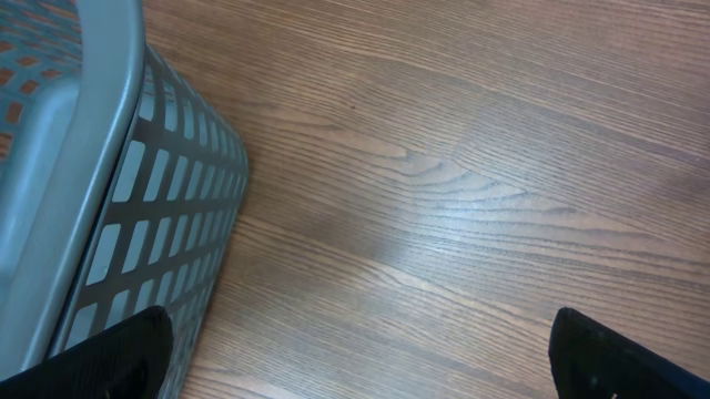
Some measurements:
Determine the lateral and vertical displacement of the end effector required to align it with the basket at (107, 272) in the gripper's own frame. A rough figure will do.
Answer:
left 114 mm, down 29 mm
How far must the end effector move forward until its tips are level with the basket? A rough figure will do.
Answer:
approximately 61 mm
